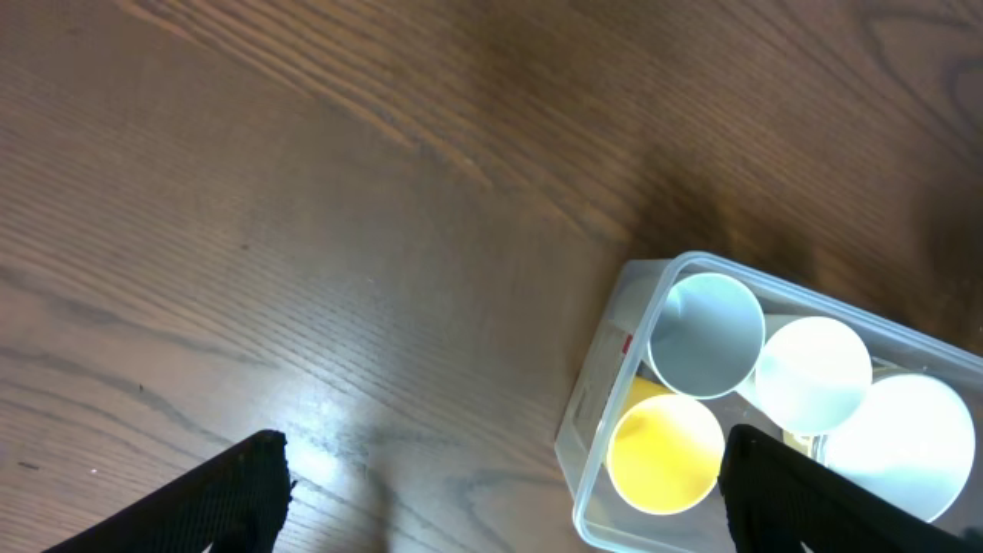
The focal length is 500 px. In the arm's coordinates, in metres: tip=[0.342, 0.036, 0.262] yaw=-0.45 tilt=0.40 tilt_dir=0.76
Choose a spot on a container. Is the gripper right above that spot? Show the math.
Container: pixel (616, 529)
Spot straight below the gripper: (438, 291)
Offset right in the picture ≈ 0.109 m
Offset up in the picture ≈ -0.143 m
Picture right, in the arm's axes = (cos(yaw), sin(yaw)) = (cos(-0.45), sin(-0.45)) = (0.900, -0.435)
Picture up, in the arm's axes = (-sin(yaw), cos(yaw)) = (0.435, 0.900)
Move = offset right × picture right + offset up × picture up = 0.109 × (0.900, -0.435) + (-0.143) × (0.435, 0.900) = (0.036, -0.176) m
New position = tip + move = (0.342, 0.036) + (0.036, -0.176) = (0.378, -0.140) m
Distance to move = √(0.036² + (-0.176)²) = 0.180 m
Lined up (within 0.02 m)? 0.180 ≥ 0.02, so no
